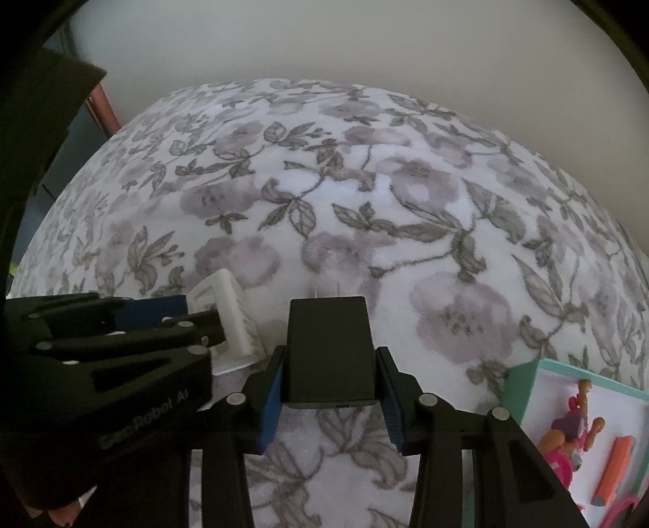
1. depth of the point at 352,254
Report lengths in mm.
160 millimeters.
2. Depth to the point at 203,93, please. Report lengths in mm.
352 millimeters.
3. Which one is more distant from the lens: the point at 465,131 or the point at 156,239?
The point at 465,131.
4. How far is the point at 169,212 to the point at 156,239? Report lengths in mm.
28 millimeters.
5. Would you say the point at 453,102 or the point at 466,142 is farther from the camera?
The point at 453,102.
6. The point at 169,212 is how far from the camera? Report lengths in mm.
187 millimeters.
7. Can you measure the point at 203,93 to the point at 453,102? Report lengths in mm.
471 millimeters.
